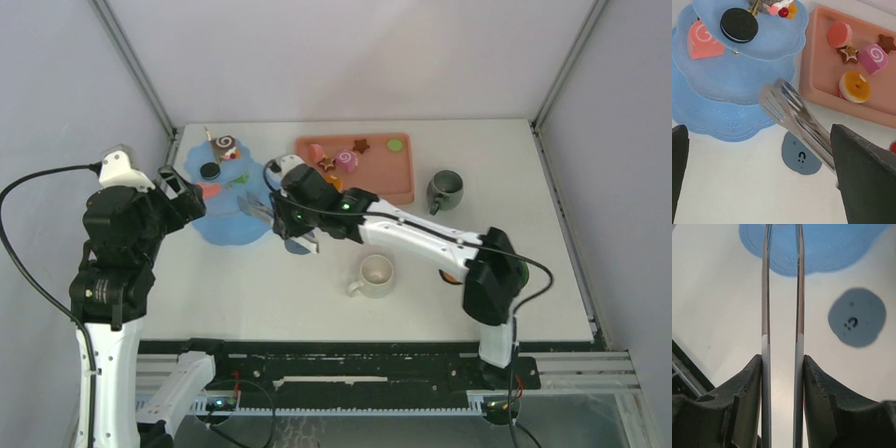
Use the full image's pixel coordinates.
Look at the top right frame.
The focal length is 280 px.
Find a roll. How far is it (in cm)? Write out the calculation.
Location: (874, 58)
Endpoints: (864, 47), (881, 68)
Size in pixels = √((881 − 864)² + (68 − 47)²) = 27 px
Actual size ≈ 5.8 cm
Distance = focal length × actual size ÷ size in pixels = 280 × 5.8 ÷ 27 = 60.1 cm
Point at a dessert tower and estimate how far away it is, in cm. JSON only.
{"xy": [700, 112], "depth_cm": 49.8}
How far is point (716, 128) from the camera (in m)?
0.495
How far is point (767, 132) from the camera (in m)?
0.530
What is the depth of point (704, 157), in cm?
48.2
